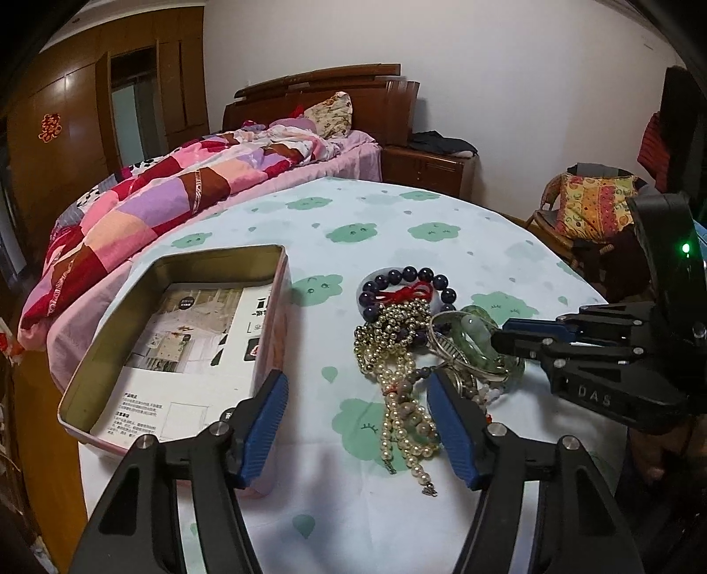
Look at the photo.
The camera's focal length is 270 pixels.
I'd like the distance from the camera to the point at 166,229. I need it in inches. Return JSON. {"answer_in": 27.3}
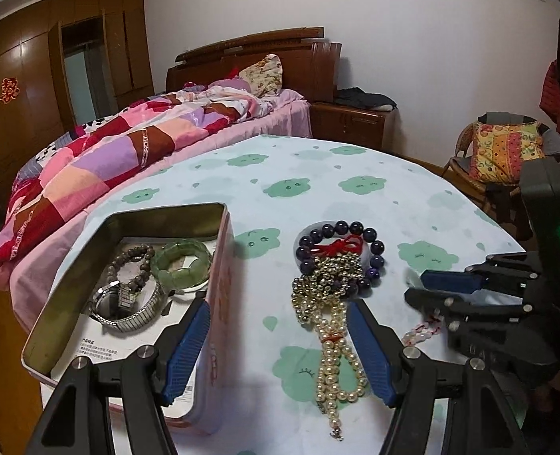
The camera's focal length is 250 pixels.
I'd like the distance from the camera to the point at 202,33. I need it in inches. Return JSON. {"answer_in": 76.3}
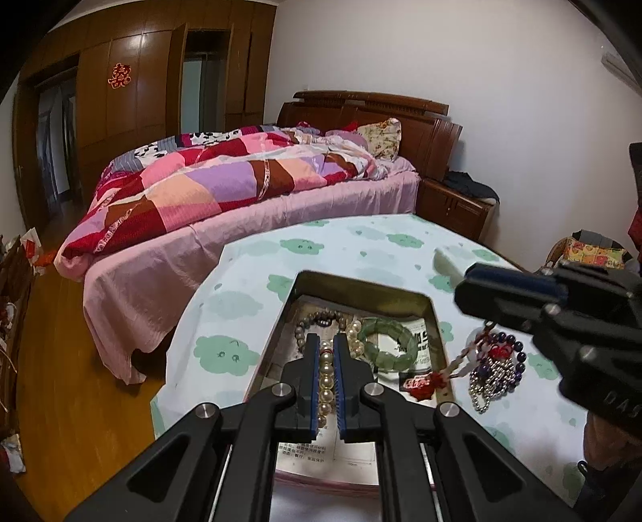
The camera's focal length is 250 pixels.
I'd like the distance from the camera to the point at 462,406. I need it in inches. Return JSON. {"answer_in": 7.3}
